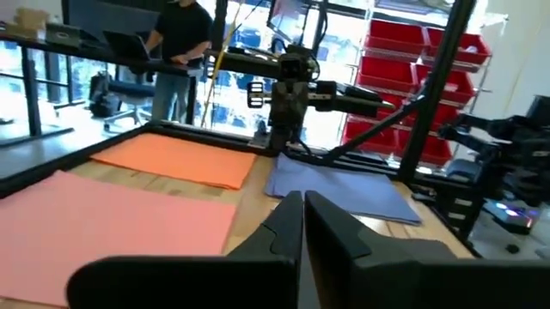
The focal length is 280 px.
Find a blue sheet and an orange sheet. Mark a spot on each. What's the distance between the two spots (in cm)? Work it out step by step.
Blue sheet: pixel (363, 192), depth ~ 61.6 cm
Orange sheet: pixel (153, 154), depth ~ 59.8 cm
Offset in the image plane ~ 46.7 cm
Depth offset = 61.6 - 59.8 = 1.8 cm
Straight-line distance = sqrt(offset in the image plane**2 + depth offset**2) = sqrt(46.7**2 + 1.8**2) = 46.7 cm
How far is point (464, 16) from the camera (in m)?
0.627
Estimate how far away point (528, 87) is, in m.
2.657
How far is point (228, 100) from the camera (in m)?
3.176
